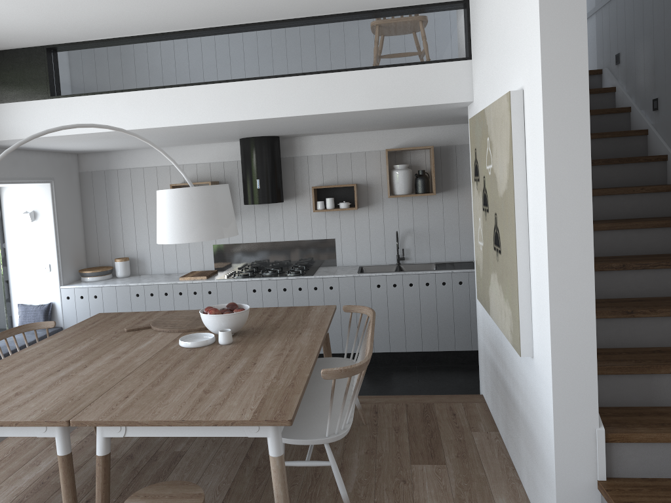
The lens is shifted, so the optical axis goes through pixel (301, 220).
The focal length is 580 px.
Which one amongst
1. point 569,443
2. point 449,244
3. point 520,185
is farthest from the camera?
point 449,244

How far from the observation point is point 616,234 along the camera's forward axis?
3.35 m

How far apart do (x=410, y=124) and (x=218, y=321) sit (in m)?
3.02

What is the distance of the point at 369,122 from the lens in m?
5.10

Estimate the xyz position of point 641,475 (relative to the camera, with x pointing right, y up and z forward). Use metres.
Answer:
(1.39, -1.04, 2.37)

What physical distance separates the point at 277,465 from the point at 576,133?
1782 millimetres

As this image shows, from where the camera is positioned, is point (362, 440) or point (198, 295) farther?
point (198, 295)

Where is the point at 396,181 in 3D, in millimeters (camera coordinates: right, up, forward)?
(941, 392, 5763)

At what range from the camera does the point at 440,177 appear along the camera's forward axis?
595 centimetres

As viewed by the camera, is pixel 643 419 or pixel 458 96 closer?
pixel 643 419

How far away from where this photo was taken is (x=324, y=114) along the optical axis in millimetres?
4255

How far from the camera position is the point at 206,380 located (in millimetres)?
2786

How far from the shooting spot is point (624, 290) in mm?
3102

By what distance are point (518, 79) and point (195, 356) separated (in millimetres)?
2176

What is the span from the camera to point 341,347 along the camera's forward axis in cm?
565

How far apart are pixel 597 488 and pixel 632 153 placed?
101 inches

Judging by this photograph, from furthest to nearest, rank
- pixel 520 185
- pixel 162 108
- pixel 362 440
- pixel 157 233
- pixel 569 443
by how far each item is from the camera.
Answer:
pixel 162 108
pixel 362 440
pixel 157 233
pixel 520 185
pixel 569 443

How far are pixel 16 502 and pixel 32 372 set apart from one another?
0.78 m

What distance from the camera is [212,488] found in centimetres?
323

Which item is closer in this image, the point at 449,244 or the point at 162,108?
the point at 162,108

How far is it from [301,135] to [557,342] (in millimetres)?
4009

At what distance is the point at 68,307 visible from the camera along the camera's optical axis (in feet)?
19.8

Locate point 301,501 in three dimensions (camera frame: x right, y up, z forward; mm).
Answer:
(3, -1475, 3040)
